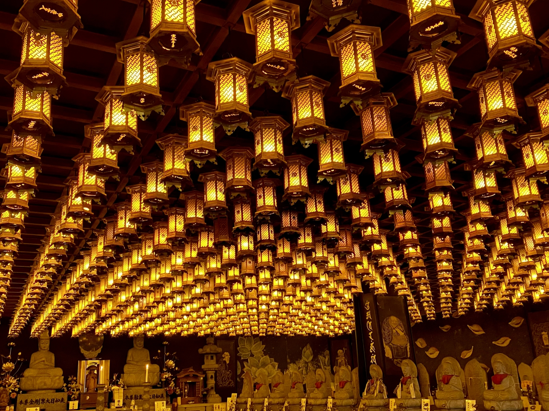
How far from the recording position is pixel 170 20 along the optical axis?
3.74 metres

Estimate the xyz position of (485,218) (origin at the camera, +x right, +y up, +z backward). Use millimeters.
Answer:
(3614, -223, -9096)

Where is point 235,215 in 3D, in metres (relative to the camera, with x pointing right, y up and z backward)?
(-0.63, -0.16, -8.38)

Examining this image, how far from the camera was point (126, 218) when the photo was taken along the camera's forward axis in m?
8.80

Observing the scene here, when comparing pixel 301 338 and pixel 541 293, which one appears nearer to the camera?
pixel 541 293

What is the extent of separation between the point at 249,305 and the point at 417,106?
48.5ft

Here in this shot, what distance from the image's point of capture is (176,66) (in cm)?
576

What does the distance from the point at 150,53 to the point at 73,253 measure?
34.9 ft

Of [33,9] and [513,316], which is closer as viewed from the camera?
[33,9]

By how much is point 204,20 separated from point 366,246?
937 cm

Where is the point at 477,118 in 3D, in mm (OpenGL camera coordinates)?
(2988, 1278, -7794)

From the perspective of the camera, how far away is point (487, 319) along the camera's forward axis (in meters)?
28.5

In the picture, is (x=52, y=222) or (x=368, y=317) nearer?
(x=52, y=222)

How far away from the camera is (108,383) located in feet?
95.1

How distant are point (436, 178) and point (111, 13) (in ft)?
15.1

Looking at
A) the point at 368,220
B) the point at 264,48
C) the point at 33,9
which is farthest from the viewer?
the point at 368,220

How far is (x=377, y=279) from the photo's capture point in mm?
15166

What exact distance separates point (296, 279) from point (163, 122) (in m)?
7.26

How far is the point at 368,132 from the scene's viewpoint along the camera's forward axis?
554 cm

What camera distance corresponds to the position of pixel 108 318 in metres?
21.0

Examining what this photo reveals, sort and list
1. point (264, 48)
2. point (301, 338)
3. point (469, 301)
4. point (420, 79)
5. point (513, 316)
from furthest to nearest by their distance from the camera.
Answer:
point (301, 338)
point (513, 316)
point (469, 301)
point (420, 79)
point (264, 48)

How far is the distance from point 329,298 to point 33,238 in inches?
399

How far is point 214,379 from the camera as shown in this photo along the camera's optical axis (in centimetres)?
2806
